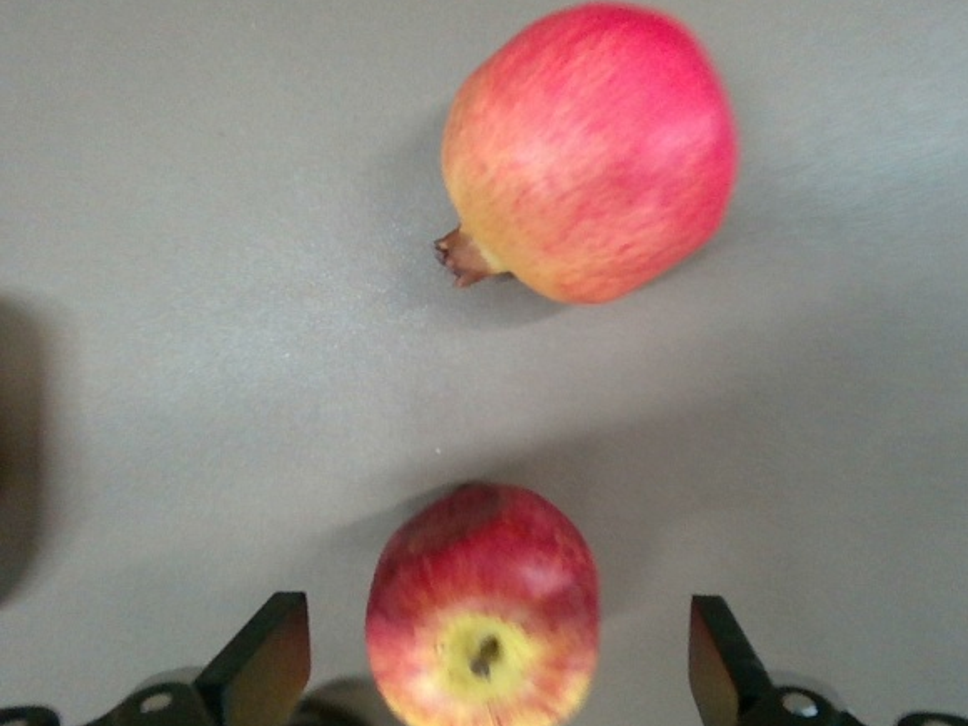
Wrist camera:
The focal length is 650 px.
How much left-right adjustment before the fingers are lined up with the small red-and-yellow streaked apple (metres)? 0.003 m to the left, roughly.
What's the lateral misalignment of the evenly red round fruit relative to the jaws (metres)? Looks like 0.021 m to the right.
